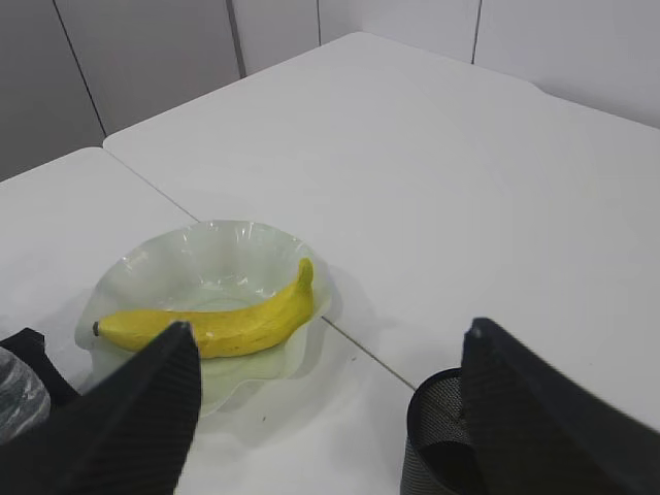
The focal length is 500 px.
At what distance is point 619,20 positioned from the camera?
2.433 feet

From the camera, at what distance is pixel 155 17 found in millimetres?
1372

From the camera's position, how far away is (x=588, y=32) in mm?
782

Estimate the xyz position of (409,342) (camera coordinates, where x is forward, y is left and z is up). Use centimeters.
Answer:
(47.7, -7.3, -10.9)

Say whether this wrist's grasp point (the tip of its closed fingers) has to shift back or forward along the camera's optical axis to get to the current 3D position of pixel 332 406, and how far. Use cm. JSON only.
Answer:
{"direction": "forward", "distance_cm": 31.1}

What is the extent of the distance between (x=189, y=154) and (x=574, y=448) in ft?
2.457

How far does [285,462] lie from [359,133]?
0.511m

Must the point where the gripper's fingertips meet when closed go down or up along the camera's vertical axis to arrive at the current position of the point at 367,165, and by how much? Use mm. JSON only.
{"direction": "up", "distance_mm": 113}

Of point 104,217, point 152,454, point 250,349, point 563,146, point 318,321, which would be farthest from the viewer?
point 563,146

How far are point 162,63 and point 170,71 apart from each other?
32 millimetres

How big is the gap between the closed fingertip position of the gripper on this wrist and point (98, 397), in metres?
0.053

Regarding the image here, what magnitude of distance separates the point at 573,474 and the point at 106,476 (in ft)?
0.213

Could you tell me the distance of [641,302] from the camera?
49.8 cm

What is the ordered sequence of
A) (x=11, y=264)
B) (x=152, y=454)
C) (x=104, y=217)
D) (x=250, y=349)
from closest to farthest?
(x=152, y=454) → (x=250, y=349) → (x=11, y=264) → (x=104, y=217)

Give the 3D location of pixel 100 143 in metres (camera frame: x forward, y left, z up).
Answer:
(1.459, 0.664, 0.240)

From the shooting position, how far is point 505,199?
633 millimetres

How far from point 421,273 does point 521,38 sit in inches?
21.12

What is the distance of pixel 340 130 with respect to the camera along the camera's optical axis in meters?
0.790

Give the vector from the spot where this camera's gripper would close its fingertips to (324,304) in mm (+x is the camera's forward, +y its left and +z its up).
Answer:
(340, 6, -45)

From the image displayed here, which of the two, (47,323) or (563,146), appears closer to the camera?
(47,323)

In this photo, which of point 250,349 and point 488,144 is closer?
point 250,349

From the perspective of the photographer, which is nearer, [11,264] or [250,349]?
[250,349]

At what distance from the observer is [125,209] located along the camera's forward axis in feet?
2.181

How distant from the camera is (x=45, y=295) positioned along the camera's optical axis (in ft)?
1.809

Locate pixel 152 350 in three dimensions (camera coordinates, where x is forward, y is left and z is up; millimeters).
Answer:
(99, 35, -24)

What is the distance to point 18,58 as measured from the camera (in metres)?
1.226

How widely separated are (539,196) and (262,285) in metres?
0.362
